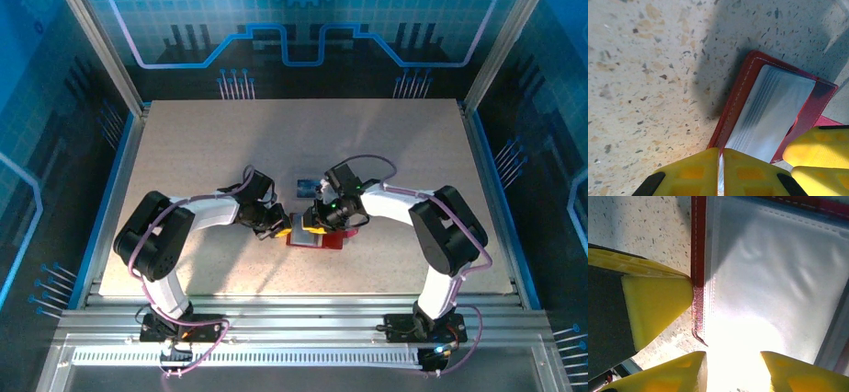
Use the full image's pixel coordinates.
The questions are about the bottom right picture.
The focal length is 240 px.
Operator question: how far should I jog the arm left/right and up/down to center on the pale grey inner pockets near column 777, row 277?
Answer:
right: 2 cm; up: 3 cm
how far is the pale grey inner pockets near column 777, row 277 in front of gripper along the direction its pointing
Answer:
1 cm
